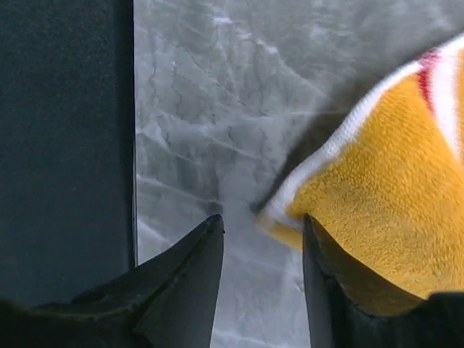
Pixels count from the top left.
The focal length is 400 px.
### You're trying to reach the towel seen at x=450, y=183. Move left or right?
right

